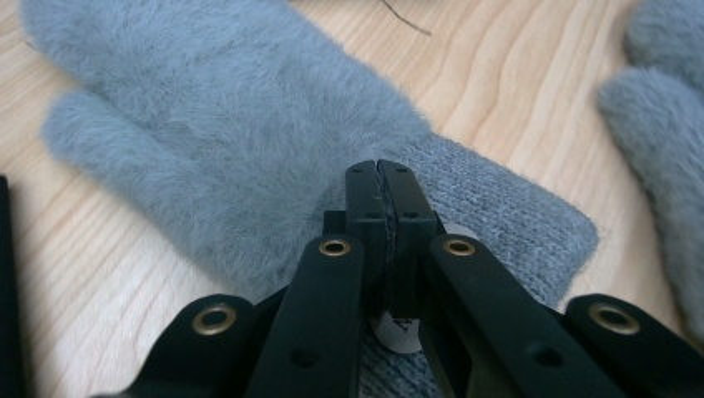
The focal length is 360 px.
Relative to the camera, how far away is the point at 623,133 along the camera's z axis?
147mm

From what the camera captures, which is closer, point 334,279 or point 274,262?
point 334,279

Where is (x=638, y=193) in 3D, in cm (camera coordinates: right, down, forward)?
(11.7, -0.3, 14.6)

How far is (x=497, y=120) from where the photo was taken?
153mm

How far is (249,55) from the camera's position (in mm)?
146

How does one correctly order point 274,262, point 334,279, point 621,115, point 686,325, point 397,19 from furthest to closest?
point 397,19 > point 621,115 > point 686,325 > point 274,262 > point 334,279

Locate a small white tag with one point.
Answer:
[399, 332]

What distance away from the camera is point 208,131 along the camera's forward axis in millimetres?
127

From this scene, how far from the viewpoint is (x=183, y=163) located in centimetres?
11.9

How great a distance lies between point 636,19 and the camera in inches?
6.49

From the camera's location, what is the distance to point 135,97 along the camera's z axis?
0.133 m

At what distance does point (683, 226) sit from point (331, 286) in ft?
0.440

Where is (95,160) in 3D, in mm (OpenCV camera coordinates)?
(-82, -13, 114)

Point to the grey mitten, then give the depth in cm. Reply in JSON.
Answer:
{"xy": [251, 150], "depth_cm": 12.6}

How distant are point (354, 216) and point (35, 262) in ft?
0.366

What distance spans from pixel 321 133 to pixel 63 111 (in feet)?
0.285

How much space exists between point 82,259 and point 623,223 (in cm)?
19.8

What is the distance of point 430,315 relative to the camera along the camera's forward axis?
79mm

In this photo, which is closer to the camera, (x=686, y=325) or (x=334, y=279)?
(x=334, y=279)
